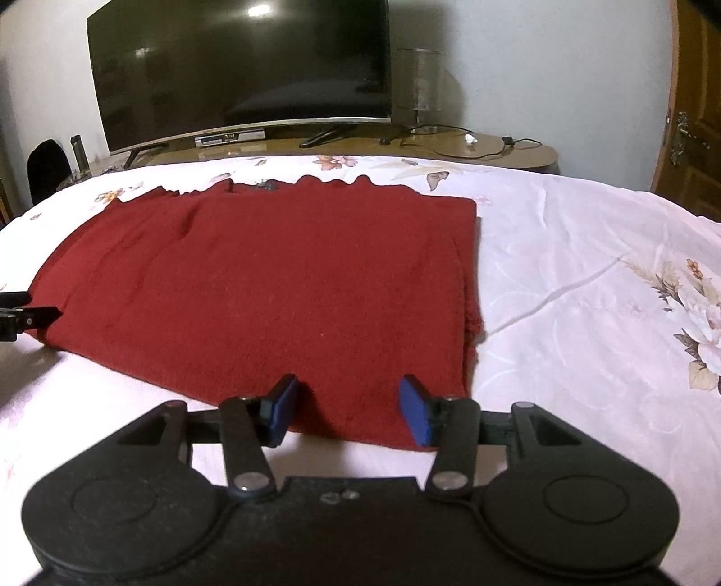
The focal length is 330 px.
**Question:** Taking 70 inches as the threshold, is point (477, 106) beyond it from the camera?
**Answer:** No

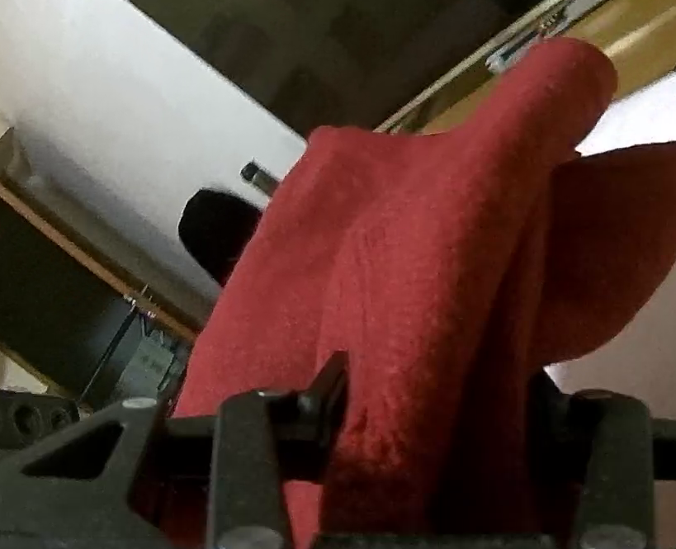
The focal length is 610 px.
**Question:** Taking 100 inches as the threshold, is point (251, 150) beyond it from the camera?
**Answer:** No

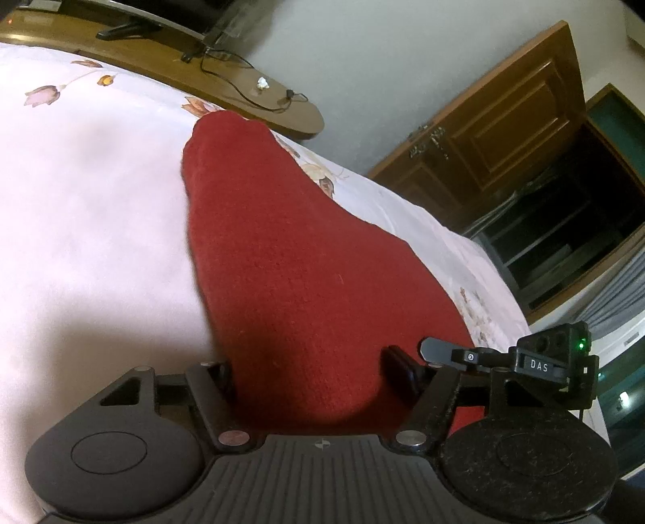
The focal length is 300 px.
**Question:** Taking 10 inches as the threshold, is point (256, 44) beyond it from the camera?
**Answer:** Yes

